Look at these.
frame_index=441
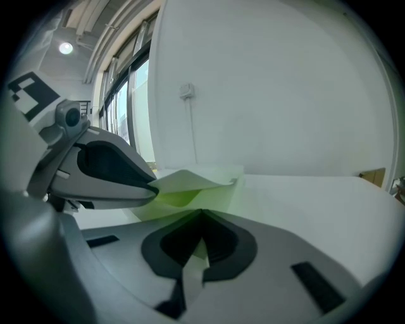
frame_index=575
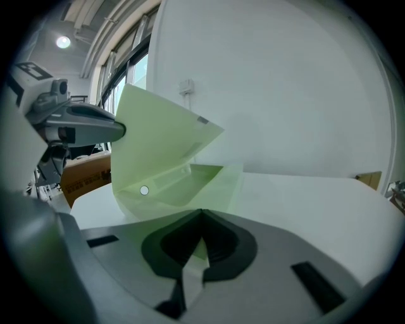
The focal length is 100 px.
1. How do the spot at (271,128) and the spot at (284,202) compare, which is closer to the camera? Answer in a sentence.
Of the spot at (271,128) and the spot at (284,202), the camera is closer to the spot at (284,202).
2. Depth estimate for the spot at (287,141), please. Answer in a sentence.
The spot at (287,141) lies at roughly 34 cm from the camera.
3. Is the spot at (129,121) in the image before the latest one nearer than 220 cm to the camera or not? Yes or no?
yes
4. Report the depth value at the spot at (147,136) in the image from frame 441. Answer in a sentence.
From the lens, the spot at (147,136) in the image from frame 441 is about 122 cm away.
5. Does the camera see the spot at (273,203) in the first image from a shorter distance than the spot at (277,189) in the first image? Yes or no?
yes
